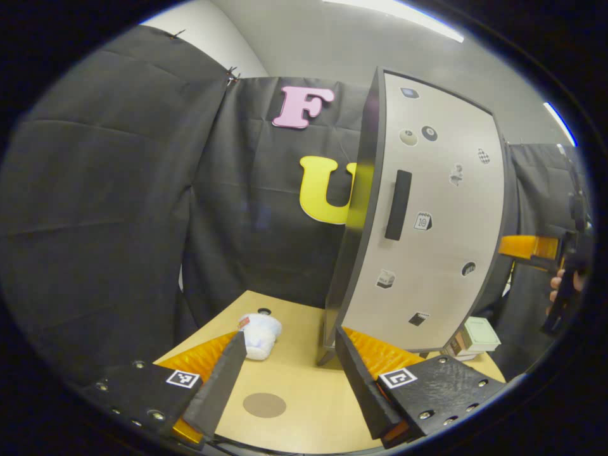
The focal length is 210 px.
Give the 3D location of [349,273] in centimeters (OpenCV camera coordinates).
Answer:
(10.3, 11.3, 43.0)

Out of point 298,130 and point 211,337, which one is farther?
point 298,130

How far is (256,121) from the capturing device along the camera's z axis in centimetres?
89.5

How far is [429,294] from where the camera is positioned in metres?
0.387

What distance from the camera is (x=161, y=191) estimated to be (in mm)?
709

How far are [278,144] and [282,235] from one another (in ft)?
1.653

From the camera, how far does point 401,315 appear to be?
40.1cm

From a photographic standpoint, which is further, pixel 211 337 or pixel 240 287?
pixel 240 287

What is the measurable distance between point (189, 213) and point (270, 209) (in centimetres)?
41.6

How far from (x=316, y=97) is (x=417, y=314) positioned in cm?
115.4

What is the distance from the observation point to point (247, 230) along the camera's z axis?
3.048 ft

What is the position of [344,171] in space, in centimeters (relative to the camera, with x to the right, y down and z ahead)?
(18.8, -29.2, 87.6)

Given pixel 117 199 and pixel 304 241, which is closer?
pixel 117 199

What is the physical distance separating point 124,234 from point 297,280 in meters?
0.816

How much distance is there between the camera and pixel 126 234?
0.568 m

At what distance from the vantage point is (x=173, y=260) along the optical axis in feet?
2.670

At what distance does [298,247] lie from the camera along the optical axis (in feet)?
3.016

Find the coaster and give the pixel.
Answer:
[264,405]
